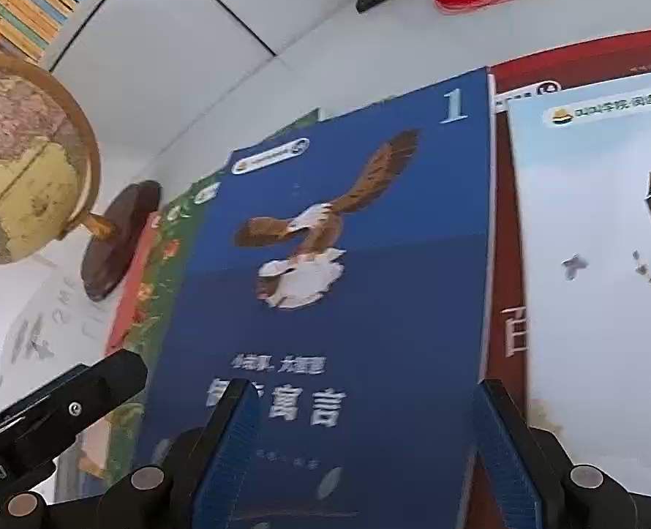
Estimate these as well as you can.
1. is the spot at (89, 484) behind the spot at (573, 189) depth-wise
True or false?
true
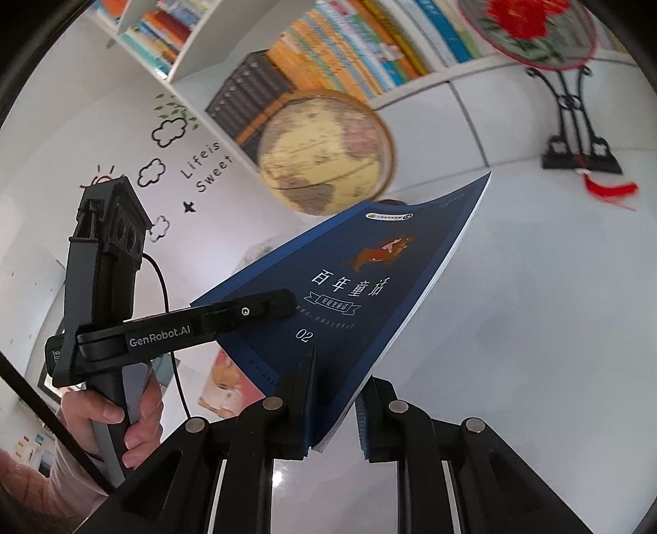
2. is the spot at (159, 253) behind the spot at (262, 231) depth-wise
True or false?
false
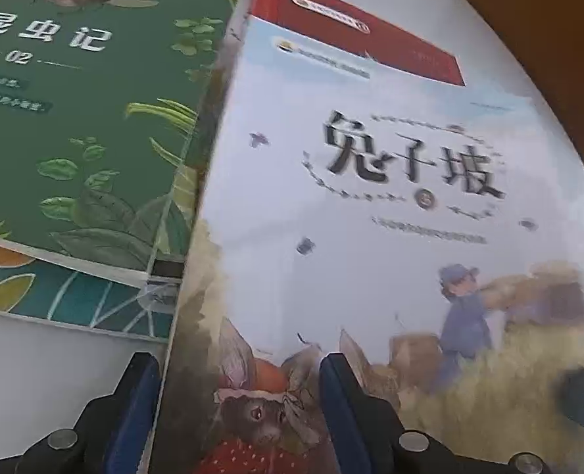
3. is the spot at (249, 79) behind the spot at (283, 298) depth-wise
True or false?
true
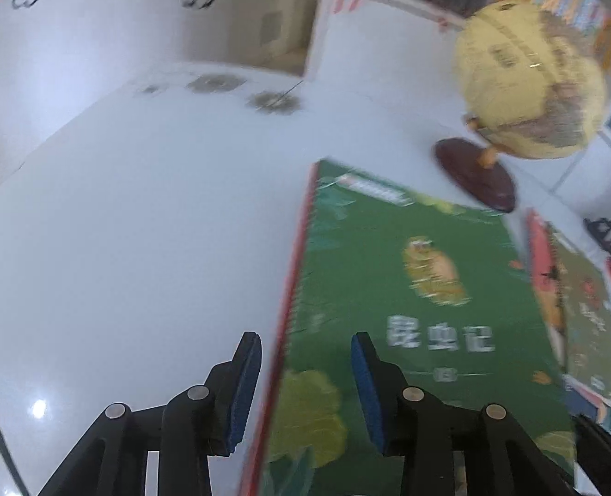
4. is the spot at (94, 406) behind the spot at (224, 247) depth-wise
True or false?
false
